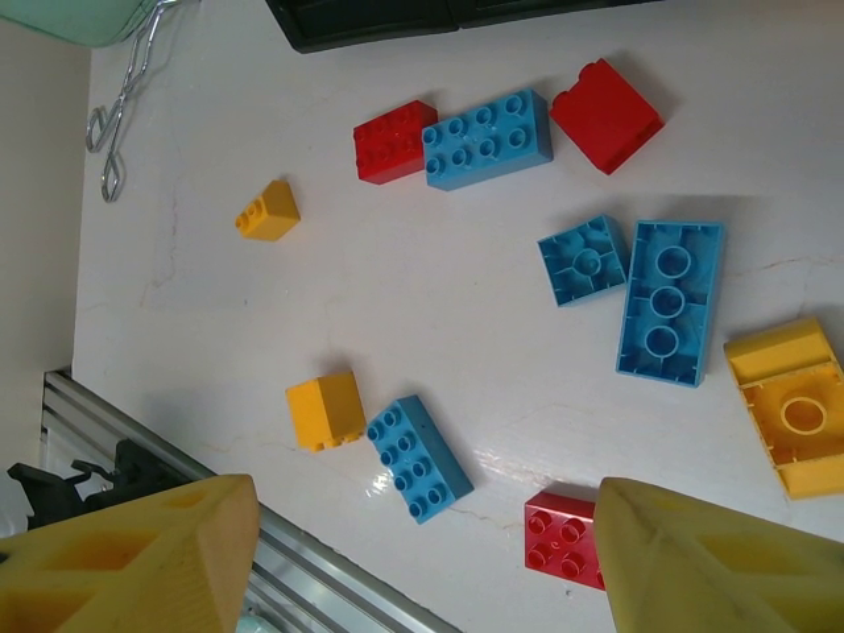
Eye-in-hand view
The estimated length of the long blue brick @ (429, 478) is 6.2 cm.
The real-world width of the red lego @ (608, 119) is close to 4.1 cm.
The true width of the long blue brick @ (429, 478) is 3.4 cm.
In the comparison between the yellow lego @ (786, 369) and the long blue brick @ (429, 478), the closer to the camera is the yellow lego.
The 3D distance between the yellow brick @ (271, 216) and the red lego @ (608, 119) comes to 21.7 cm.
